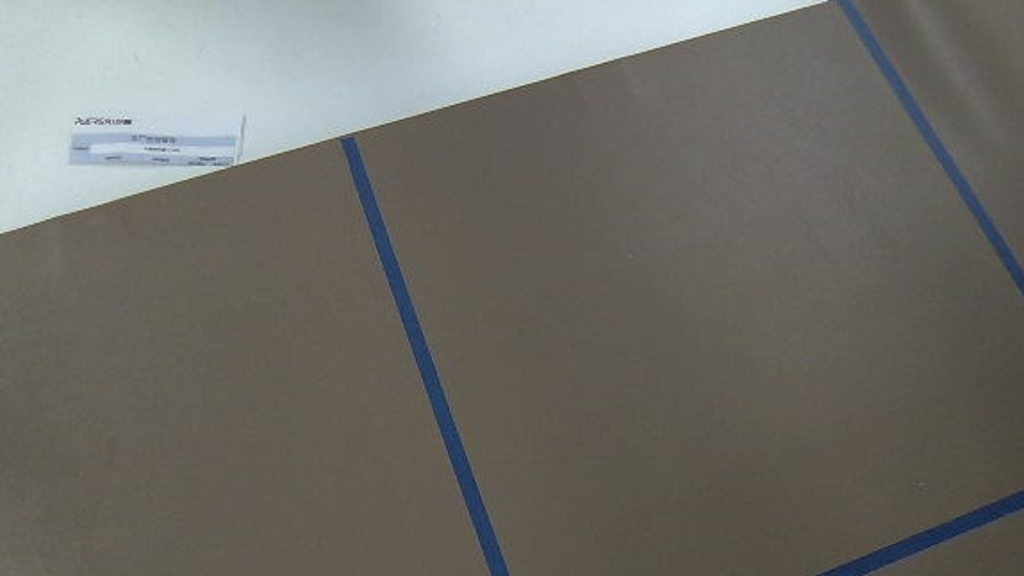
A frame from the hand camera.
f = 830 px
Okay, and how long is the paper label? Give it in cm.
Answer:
14.0 cm.
